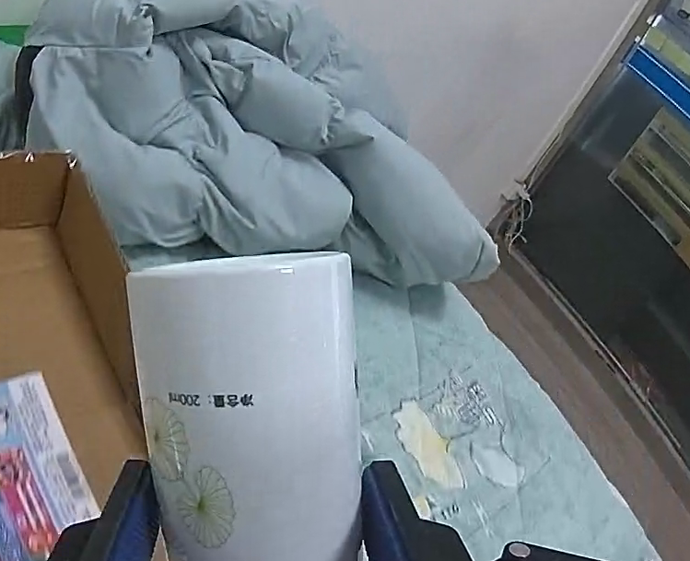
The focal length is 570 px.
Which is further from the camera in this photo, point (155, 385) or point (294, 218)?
point (294, 218)

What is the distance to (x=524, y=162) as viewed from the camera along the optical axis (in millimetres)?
2551

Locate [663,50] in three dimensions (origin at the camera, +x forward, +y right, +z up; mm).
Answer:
(2162, 1501, 1068)

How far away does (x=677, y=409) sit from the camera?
2.39 m

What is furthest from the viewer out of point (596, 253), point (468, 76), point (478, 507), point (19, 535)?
point (596, 253)

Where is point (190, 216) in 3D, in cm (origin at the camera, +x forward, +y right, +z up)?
(47.5, -13.3, 5.6)

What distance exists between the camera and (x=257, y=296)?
91 millimetres

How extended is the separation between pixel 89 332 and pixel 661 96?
8.657ft

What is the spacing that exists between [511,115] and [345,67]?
1.72 metres

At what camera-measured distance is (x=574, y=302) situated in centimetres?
270.9

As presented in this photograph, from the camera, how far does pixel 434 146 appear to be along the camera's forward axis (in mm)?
1911

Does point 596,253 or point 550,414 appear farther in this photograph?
point 596,253

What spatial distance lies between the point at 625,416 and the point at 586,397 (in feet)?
1.01

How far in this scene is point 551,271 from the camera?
9.089 ft

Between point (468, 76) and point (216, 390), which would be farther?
point (468, 76)

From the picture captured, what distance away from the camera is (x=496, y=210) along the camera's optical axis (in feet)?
9.05

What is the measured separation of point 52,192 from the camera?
1.340ft

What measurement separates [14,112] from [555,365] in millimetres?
2439

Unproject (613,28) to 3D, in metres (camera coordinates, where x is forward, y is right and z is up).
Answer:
(2.104, 1.201, 1.103)

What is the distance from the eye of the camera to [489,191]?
253.3 cm

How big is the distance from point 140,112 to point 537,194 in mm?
2596

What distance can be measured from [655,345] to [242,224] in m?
2.56

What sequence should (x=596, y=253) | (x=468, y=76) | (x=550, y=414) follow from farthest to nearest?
(x=596, y=253) → (x=468, y=76) → (x=550, y=414)
